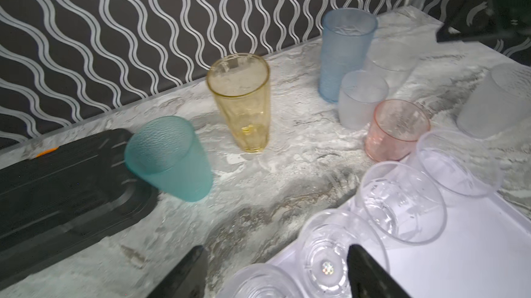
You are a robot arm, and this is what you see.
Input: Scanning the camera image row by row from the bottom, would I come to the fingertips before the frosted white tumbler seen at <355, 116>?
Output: Yes.
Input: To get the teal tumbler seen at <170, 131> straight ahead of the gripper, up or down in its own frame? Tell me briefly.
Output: Shift down.
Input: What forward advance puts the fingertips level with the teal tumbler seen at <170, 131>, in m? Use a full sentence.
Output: In the gripper's forward direction, the gap from the tips to the teal tumbler seen at <170, 131> measures 0.185 m.
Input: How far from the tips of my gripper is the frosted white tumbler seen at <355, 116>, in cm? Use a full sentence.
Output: From the fingertips, the distance to the frosted white tumbler seen at <355, 116> comes to 29.0 cm.
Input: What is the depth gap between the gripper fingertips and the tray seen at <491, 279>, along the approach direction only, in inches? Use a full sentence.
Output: The tray seen at <491, 279> lies ahead of the gripper tips, along the gripper axis, by 3.4 in.
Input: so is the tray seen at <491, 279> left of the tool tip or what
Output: No
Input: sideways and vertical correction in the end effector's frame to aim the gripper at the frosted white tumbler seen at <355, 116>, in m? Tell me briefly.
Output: Shift 0.127 m right and 0.033 m down.
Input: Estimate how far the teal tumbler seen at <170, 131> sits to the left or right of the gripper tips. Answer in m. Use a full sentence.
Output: Relative to the jaws, the side-to-side position of the teal tumbler seen at <170, 131> is 0.143 m left.
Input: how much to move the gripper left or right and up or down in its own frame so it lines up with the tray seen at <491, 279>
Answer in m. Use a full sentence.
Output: It's 0.255 m right and 0.162 m down in the gripper's frame.
